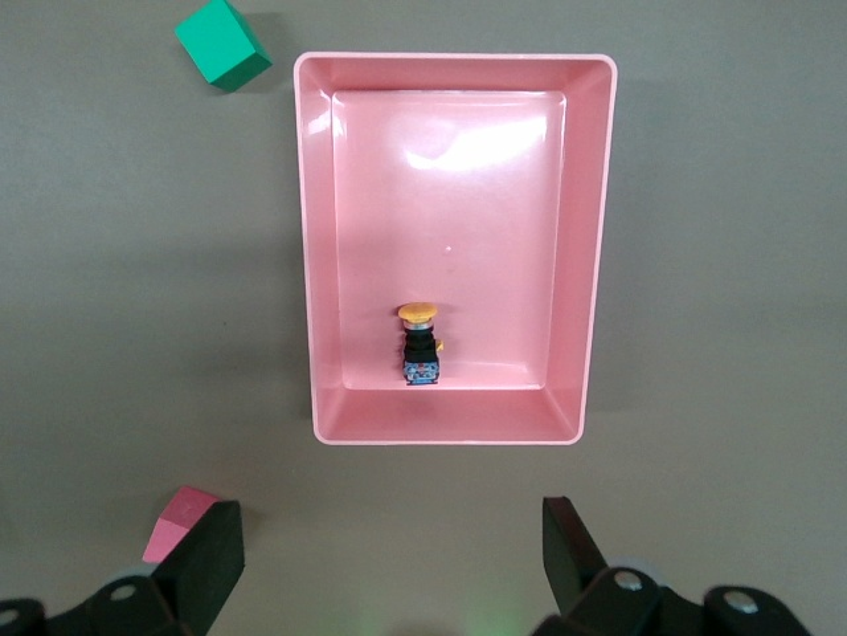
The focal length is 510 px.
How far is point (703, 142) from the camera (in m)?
0.488
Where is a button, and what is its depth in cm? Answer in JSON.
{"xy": [418, 343], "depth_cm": 51.1}
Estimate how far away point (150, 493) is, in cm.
58.9
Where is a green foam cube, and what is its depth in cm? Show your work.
Location: (224, 41)
Endpoints: (194, 64), (249, 27)
Span in the image = √((249 − 194)² + (64 − 27)²) = 66 px
True span ≈ 5.5 cm
Depth = focal length × true span / span in the image = 510 × 5.5 / 66 = 42.5 cm
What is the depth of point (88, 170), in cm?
49.1
